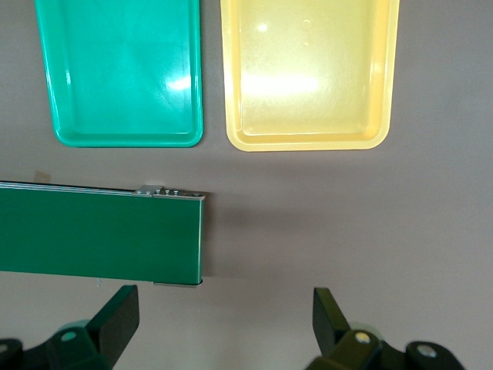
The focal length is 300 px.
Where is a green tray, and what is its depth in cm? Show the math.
Position in the image: (122, 58)
Endpoints: (45, 73), (200, 73)
Span in pixels = 200 - 45 = 155 px
True span: about 25.1 cm
Depth = focal length * true span / span in pixels = 300 * 25.1 / 155 = 48.6 cm
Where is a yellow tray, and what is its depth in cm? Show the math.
Position in the image: (309, 63)
Endpoints: (225, 75), (392, 75)
Span in pixels = 392 - 225 = 167 px
True span: about 26.2 cm
Depth = focal length * true span / span in pixels = 300 * 26.2 / 167 = 47.1 cm
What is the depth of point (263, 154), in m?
0.522
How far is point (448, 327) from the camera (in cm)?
59.3
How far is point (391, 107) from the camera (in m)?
0.499
